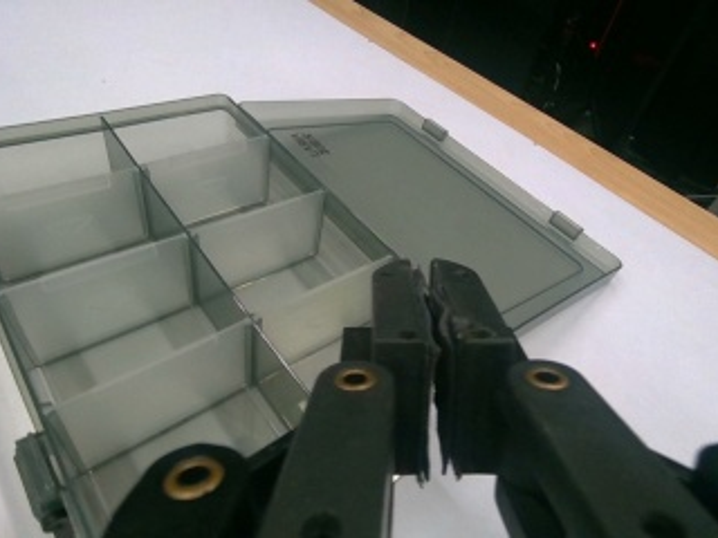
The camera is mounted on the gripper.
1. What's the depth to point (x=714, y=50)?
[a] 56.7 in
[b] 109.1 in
a
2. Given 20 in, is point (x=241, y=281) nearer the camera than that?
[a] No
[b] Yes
b
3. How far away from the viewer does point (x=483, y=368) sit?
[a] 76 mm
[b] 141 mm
a
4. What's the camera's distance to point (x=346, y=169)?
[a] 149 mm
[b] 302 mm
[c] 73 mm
b
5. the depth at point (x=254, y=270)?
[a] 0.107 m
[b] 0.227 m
b
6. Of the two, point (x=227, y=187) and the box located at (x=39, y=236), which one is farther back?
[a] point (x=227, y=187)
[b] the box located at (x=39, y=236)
a
